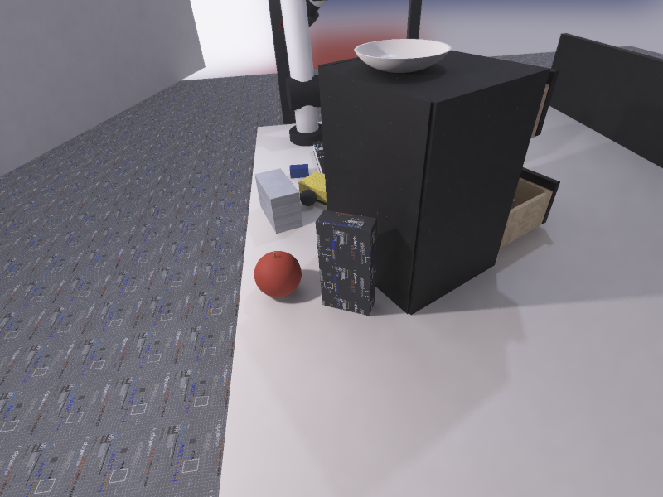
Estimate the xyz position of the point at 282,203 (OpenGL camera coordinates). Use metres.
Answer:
(-0.103, 0.094, -0.796)

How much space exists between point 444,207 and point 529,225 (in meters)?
0.34

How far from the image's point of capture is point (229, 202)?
2.34 metres

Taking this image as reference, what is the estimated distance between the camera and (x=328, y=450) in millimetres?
467

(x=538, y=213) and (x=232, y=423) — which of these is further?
(x=538, y=213)

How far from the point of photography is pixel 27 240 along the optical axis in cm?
211.3

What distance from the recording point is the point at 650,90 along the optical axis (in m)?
1.00

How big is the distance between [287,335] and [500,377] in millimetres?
319

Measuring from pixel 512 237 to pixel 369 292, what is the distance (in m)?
0.34

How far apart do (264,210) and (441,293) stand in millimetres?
445

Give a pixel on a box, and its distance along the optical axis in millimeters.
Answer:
(279, 200), 791 millimeters

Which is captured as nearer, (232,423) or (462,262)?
(232,423)

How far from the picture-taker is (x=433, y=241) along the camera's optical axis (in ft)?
1.83

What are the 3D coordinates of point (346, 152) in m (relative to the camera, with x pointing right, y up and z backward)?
(0.023, 0.152, -0.606)

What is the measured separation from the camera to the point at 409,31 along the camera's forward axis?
254.9cm

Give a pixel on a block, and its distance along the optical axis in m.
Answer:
(299, 171), 1.024 m

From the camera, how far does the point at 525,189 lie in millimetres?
787

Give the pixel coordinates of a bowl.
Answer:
[402, 51]

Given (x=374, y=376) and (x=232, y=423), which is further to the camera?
(x=374, y=376)

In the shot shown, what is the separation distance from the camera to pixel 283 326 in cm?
62.5
